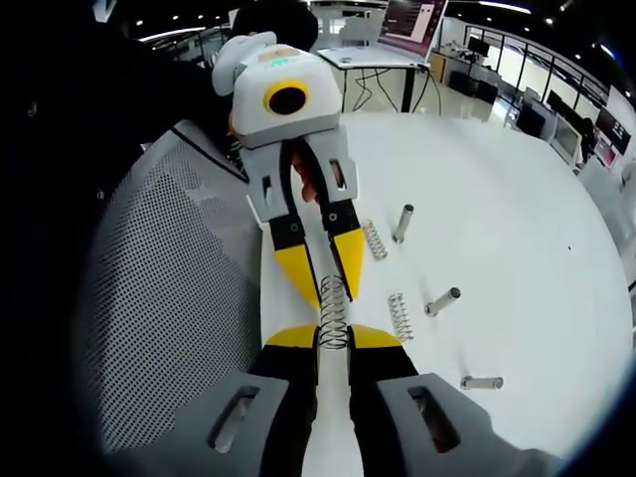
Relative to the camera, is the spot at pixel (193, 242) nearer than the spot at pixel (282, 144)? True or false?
False
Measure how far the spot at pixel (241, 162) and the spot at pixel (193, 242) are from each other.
0.109m
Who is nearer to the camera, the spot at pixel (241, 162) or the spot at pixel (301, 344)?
The spot at pixel (301, 344)
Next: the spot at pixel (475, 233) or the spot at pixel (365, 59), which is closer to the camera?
The spot at pixel (475, 233)
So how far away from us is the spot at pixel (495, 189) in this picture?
0.308m
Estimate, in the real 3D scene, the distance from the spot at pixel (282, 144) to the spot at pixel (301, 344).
0.133m
